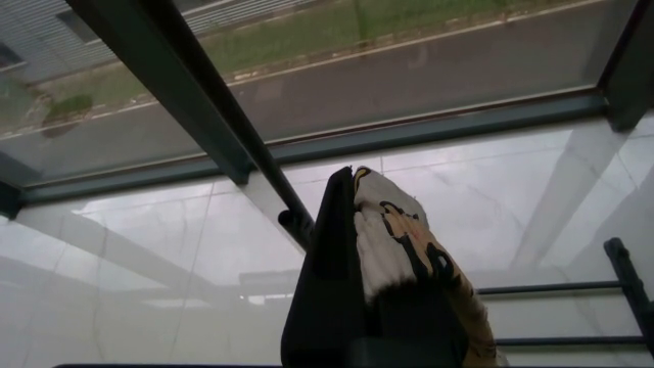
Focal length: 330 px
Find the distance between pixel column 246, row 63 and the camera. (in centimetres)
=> 120.2
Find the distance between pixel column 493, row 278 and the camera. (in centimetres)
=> 105.0
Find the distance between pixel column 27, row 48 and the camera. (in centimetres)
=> 115.8
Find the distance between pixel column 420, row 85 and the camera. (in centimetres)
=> 125.3
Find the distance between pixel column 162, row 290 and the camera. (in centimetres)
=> 137.7
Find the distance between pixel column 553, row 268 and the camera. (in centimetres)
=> 101.5
